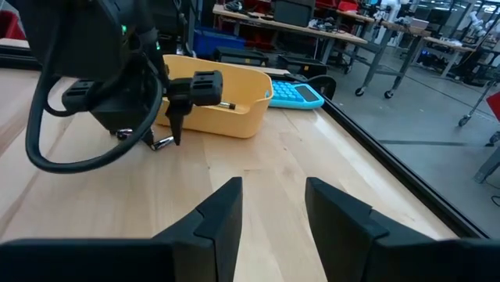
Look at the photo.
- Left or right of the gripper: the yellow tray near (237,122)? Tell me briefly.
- Left, that's it.
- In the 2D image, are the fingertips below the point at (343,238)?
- No.
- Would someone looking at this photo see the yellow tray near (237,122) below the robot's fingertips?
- No.
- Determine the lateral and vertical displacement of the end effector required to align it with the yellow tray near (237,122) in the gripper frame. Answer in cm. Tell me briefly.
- You'd move 3.3 cm left and 5.5 cm down.
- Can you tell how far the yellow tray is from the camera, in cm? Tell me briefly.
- 39.4 cm, roughly.
